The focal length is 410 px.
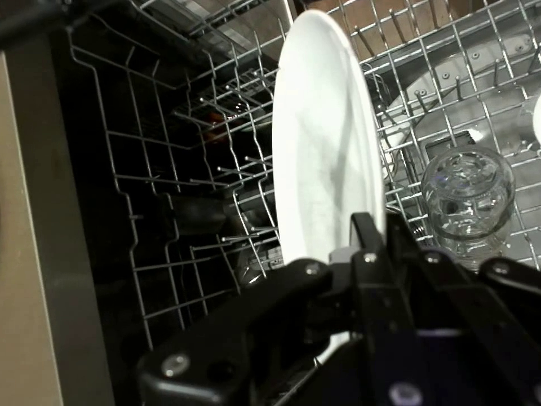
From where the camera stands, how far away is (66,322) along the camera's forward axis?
1.020 feet

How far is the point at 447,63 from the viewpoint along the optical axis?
505mm

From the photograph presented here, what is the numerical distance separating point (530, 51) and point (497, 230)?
0.774 feet

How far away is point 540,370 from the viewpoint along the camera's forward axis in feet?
0.230

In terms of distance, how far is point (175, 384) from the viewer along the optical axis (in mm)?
82

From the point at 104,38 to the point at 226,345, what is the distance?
21.66 inches

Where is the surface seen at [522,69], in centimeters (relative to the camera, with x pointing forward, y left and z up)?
(44.7, -28.6, 15.2)

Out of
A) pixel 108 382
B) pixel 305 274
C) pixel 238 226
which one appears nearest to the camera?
pixel 305 274

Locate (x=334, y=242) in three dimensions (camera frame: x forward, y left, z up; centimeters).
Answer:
(23.6, -3.7, -2.3)

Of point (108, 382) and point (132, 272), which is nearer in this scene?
point (108, 382)

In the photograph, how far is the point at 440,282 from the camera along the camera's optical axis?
112 millimetres

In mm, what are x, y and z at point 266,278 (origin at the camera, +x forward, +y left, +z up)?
(117, 1, -21)

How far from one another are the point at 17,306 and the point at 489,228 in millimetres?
377

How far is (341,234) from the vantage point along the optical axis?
0.754 ft

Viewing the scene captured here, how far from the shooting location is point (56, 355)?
0.976 feet

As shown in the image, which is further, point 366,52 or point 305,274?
point 366,52

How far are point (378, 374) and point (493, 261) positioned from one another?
0.072 m

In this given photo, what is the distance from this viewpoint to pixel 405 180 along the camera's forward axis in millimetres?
509

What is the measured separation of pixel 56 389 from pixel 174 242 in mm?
274

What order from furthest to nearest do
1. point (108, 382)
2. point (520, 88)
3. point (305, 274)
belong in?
point (520, 88)
point (108, 382)
point (305, 274)

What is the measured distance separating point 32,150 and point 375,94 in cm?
40.5

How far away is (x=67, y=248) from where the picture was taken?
0.329 metres

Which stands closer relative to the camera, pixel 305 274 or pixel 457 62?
pixel 305 274
